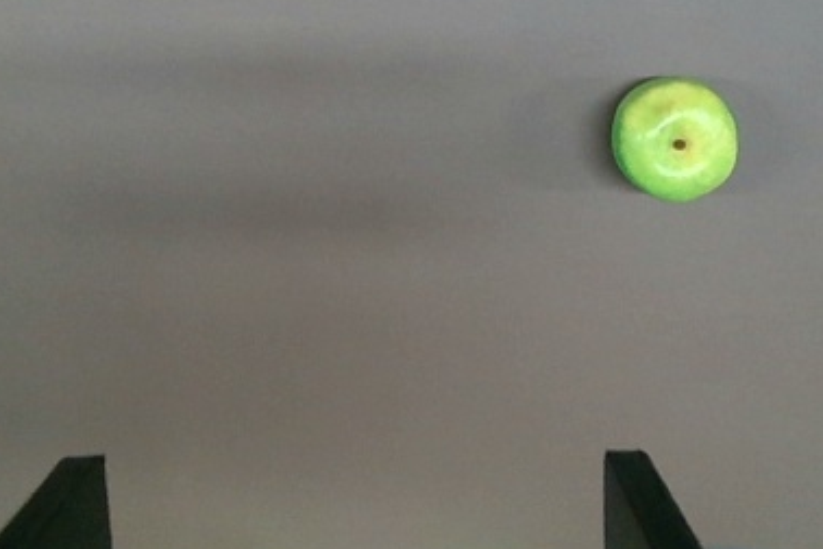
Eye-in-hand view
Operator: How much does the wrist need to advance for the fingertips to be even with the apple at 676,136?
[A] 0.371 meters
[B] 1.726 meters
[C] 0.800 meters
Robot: A
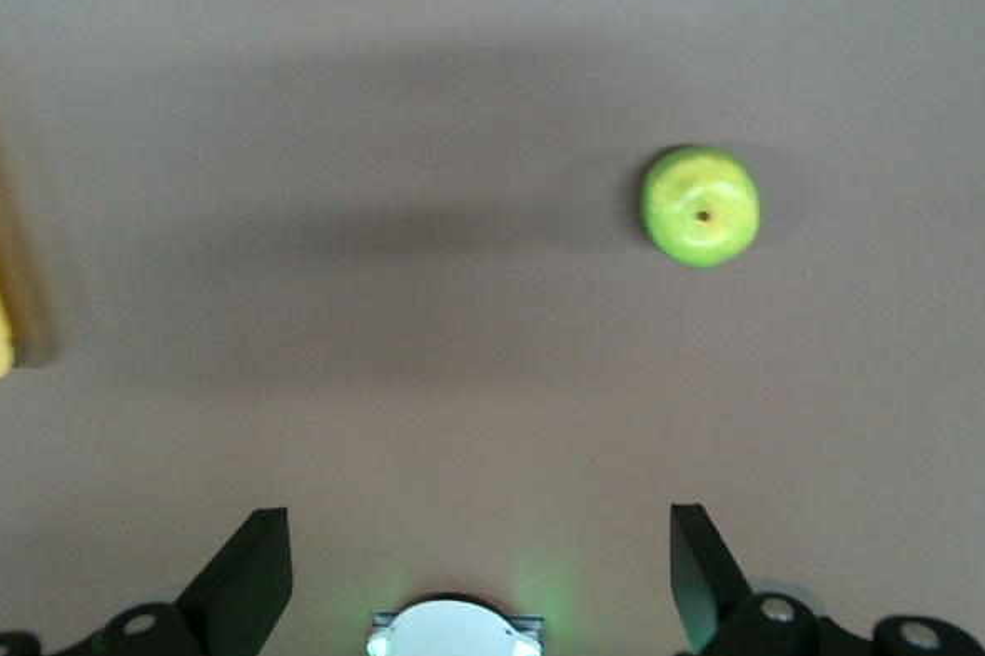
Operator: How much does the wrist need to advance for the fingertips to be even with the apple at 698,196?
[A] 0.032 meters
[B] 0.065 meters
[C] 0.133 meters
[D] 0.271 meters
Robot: D
